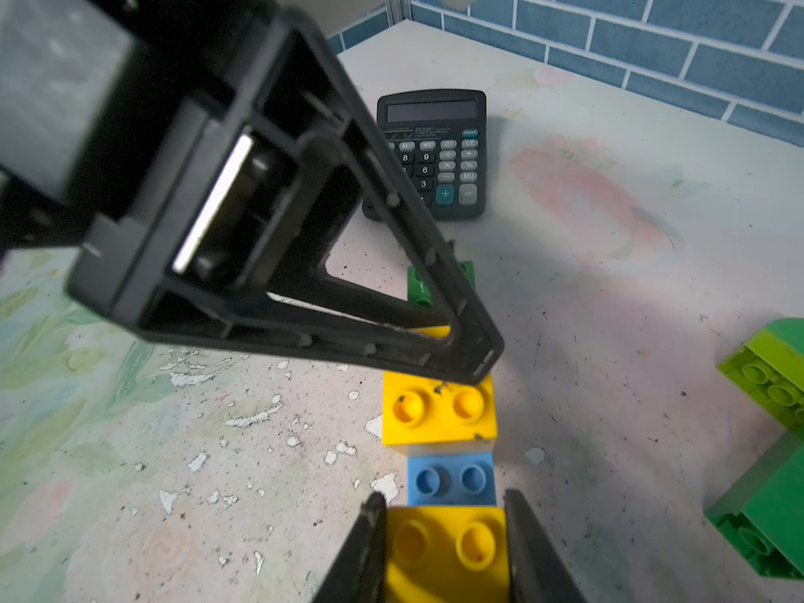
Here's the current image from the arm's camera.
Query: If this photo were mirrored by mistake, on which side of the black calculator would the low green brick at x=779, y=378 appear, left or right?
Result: left
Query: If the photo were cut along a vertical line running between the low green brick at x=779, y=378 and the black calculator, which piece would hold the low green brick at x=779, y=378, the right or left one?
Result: right
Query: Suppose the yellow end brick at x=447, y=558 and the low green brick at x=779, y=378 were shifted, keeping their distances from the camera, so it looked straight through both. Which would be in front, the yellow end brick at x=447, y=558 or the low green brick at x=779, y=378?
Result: the yellow end brick
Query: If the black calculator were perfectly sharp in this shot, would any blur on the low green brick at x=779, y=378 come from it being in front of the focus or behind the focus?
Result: in front of the focus
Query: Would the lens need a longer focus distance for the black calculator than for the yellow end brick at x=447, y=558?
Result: yes
